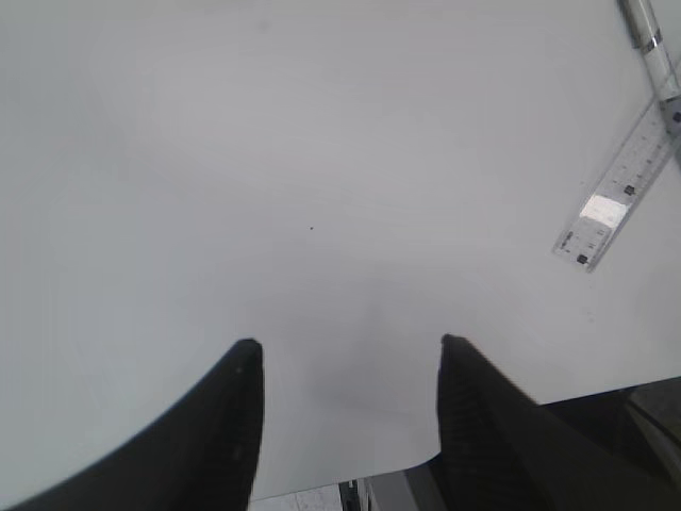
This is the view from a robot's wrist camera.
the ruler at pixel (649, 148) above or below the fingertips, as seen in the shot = above
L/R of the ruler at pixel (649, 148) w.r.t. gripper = right
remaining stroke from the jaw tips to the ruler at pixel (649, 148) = 22.3 cm
